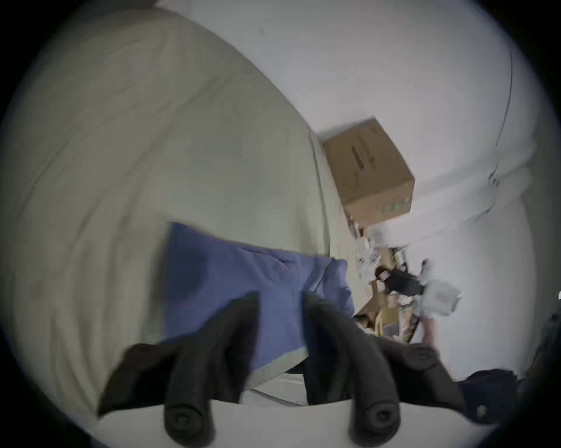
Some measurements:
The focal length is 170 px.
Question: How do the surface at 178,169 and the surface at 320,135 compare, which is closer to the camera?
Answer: The surface at 178,169

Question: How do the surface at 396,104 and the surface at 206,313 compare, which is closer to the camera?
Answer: The surface at 206,313

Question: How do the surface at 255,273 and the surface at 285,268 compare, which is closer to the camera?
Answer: The surface at 255,273

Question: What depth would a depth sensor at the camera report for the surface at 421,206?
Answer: 174.8 centimetres

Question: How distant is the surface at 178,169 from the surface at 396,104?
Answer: 143.0 centimetres

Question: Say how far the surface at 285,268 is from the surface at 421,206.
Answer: 244.3 centimetres

